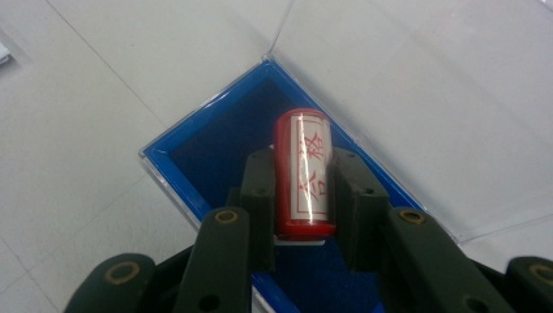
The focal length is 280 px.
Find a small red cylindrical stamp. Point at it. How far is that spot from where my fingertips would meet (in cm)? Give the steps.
Where the fingertips would meet: pixel (298, 172), depth ≈ 11.2 cm
Small red cylindrical stamp: pixel (304, 211), depth ≈ 8.8 cm
Ahead = object depth - fingertip depth = 8.8 - 11.2 = -2.4 cm
Right of the fingertips ≈ 0.0 cm
Down from the fingertips ≈ 1.1 cm
Straight-line distance = √(ahead² + right² + down²) = √((-2.4)² + 0.0² + 1.1²) = 2.6 cm
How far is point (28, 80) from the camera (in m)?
0.158
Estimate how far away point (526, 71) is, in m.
0.190
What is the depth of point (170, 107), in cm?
16.0
